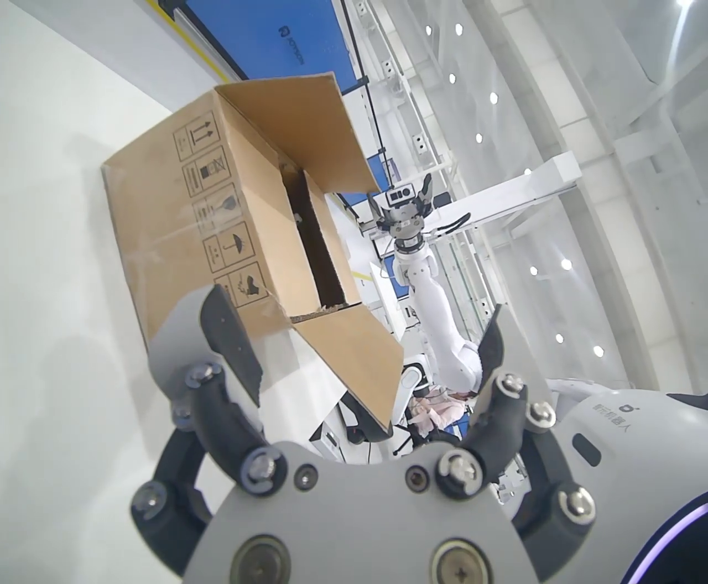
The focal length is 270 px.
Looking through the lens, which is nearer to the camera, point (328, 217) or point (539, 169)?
point (328, 217)

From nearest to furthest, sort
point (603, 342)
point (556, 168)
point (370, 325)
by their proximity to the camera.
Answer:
point (370, 325), point (556, 168), point (603, 342)

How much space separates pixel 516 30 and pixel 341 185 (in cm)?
616.9

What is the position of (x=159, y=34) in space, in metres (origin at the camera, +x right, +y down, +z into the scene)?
(-1.226, -1.559, 1.436)

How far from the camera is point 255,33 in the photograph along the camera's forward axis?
1.894 m

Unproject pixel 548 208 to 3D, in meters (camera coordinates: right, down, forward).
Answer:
(3.773, -1.683, 5.211)

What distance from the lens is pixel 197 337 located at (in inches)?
3.15

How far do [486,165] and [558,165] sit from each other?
1.832 m

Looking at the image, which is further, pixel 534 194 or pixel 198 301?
pixel 534 194

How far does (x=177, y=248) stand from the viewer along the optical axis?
262mm

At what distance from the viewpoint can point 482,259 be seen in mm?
6698

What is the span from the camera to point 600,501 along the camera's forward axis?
290 millimetres

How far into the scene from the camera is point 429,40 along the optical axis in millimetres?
5477

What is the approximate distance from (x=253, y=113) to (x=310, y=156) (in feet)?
0.350

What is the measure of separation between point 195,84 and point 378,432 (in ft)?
8.985

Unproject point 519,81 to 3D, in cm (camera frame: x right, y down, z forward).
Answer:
(277.8, -373.7, 442.2)

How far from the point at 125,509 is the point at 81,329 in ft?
0.508

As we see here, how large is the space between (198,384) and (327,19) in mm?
2830

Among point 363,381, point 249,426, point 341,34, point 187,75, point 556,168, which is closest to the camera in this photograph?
point 249,426

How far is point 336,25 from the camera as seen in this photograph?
1.978 metres

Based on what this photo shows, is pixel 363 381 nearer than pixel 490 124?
Yes

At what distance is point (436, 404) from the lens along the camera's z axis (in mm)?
2388

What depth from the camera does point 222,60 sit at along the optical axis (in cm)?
207.4
